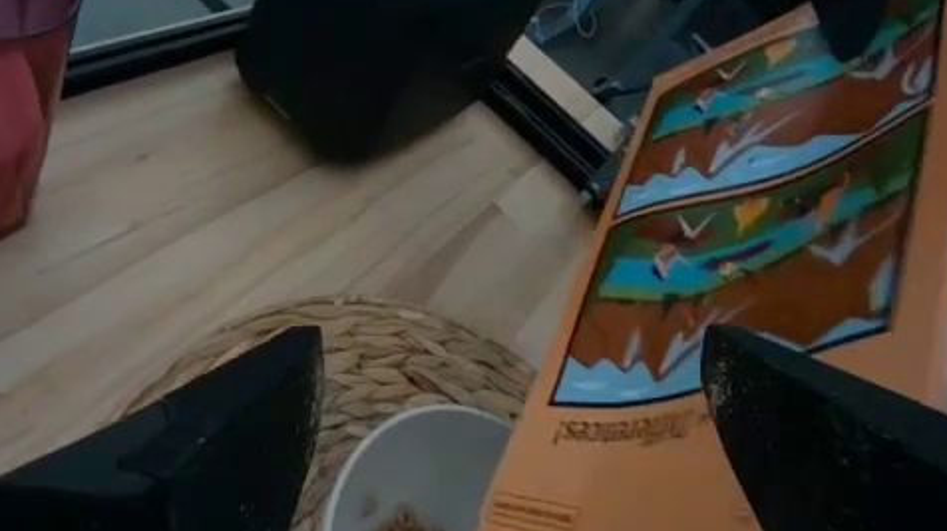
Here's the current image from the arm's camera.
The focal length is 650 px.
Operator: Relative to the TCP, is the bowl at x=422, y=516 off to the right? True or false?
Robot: False.
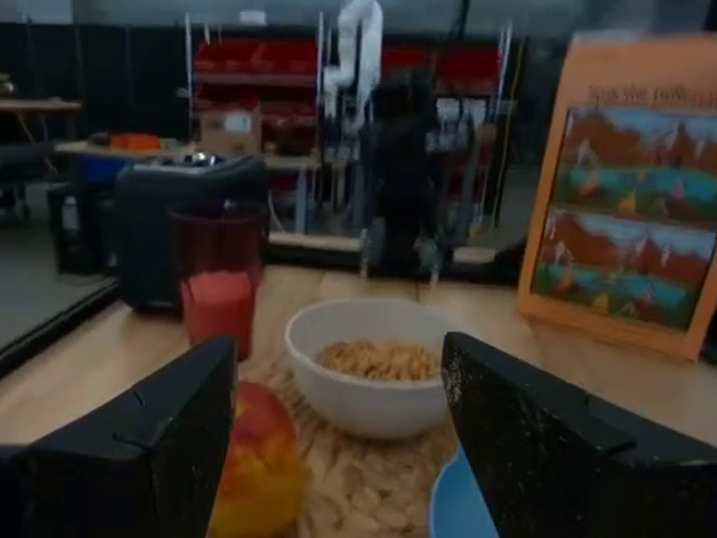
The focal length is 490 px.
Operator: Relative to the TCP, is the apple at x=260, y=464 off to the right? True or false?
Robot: False.
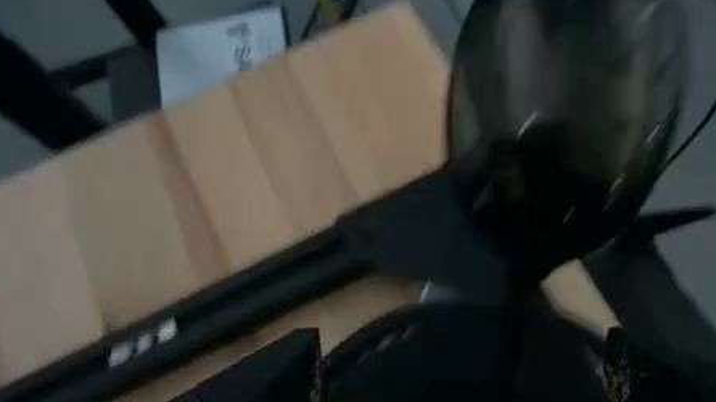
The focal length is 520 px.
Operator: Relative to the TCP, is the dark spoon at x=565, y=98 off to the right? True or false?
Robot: True.
